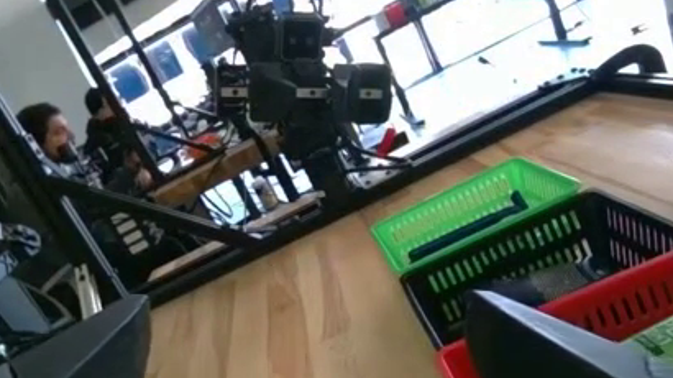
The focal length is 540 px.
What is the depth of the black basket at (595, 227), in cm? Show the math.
Actual span ≈ 16.2 cm
Edges: (415, 308), (649, 213)
Apparent span = √((649 − 415)² + (308 − 213)²) = 253 px
Distance = focal length × actual span ÷ apparent span = 540 × 16.2 ÷ 253 = 34.6 cm
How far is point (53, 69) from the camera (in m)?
3.823
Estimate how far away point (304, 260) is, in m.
0.673
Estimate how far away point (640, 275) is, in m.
0.280
